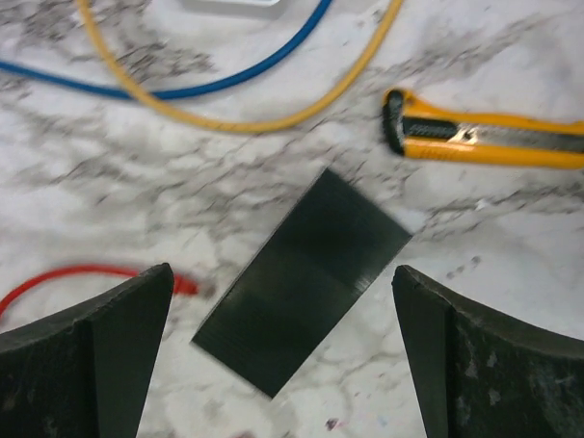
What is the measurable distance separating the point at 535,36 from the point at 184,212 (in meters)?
0.244

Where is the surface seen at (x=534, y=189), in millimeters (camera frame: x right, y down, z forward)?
(156, -19, 240)

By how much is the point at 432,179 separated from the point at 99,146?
0.217 meters

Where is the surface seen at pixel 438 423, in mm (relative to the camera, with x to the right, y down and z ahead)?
(41, 57, 102)

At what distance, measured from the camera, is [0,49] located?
24.1 cm

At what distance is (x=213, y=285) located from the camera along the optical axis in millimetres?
259

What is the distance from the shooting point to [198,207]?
251 millimetres

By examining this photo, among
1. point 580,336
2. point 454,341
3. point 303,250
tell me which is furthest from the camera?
point 580,336

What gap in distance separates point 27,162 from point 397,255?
0.833 ft

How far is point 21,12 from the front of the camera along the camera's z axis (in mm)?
237

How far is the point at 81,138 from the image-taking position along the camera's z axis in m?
0.247

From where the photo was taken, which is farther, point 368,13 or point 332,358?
point 332,358

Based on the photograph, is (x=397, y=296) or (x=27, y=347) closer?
(x=27, y=347)

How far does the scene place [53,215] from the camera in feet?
0.839

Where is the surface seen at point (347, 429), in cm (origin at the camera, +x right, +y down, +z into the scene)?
(4.1, 15.5, 27.1)

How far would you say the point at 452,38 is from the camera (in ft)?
0.749

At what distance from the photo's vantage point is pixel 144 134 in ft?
0.804

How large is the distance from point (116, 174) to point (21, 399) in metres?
0.202

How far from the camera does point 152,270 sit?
0.450 ft

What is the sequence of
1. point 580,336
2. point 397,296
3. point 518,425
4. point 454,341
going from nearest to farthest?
point 518,425 < point 454,341 < point 397,296 < point 580,336

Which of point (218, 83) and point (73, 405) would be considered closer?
point (73, 405)

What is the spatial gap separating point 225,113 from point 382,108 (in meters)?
0.099

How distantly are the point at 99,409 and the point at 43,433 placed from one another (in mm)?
21
